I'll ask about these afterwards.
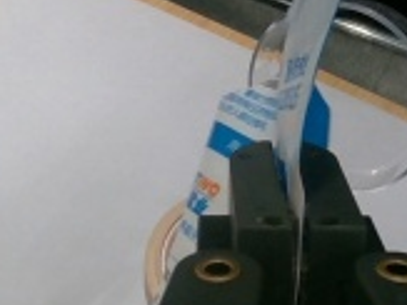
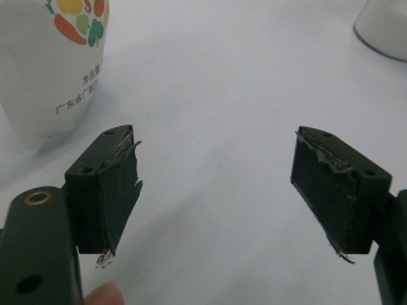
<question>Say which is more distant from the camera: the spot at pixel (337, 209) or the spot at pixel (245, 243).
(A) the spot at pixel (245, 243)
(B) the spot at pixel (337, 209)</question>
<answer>A</answer>
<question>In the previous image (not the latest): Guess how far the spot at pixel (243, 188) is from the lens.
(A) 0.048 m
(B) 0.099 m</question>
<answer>B</answer>
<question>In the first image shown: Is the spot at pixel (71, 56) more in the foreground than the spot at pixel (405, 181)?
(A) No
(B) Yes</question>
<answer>A</answer>
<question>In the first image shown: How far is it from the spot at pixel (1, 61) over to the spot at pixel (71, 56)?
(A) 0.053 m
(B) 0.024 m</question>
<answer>A</answer>
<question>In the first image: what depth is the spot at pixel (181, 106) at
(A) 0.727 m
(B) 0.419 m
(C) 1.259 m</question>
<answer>B</answer>
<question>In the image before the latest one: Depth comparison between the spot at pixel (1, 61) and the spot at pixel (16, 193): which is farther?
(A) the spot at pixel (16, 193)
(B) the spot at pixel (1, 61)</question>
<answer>B</answer>
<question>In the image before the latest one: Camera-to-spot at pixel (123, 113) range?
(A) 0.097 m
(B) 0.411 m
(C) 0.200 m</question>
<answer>B</answer>
